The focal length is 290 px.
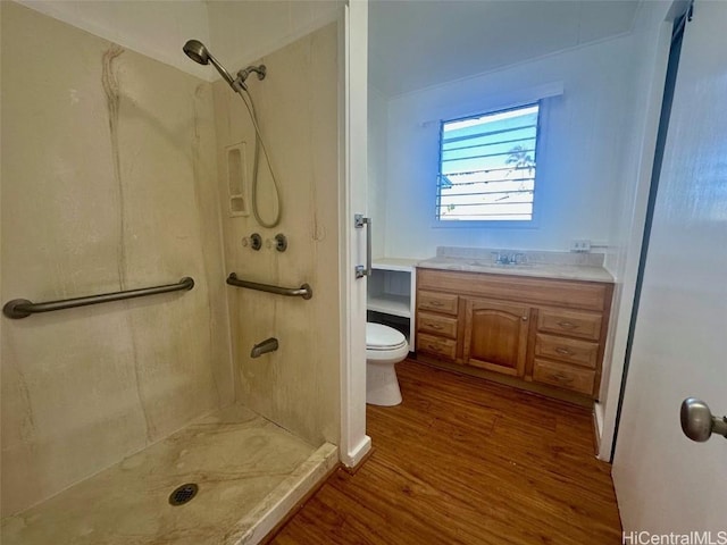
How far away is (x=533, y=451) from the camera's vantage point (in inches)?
57.2

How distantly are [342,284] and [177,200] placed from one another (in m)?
0.96

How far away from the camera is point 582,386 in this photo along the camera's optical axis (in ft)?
5.72

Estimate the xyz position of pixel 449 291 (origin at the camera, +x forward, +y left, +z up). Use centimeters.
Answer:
(213, -62, -14)

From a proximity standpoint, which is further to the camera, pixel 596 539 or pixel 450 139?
pixel 450 139

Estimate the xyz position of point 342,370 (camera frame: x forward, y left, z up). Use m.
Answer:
(1.28, 0.09, -0.43)

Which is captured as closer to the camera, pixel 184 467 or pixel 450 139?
pixel 184 467

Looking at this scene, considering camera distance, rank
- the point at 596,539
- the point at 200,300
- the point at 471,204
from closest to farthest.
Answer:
the point at 596,539 → the point at 200,300 → the point at 471,204

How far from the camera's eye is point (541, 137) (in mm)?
2160

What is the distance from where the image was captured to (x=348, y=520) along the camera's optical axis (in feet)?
3.65

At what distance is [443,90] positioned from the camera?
8.17 feet

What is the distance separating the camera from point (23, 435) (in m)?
1.08

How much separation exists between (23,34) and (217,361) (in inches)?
60.3

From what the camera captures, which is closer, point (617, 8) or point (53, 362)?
point (53, 362)

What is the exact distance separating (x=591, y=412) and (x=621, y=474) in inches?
28.3

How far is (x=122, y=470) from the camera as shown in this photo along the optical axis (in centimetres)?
130

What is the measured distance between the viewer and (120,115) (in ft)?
4.03

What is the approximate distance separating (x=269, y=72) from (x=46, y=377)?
152 centimetres

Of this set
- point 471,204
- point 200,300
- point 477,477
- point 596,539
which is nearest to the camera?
point 596,539

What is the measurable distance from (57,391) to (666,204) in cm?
226

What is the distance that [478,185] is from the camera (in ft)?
7.91

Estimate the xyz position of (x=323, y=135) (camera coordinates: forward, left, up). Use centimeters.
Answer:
(116, 16, 54)

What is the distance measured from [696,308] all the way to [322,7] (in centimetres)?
147
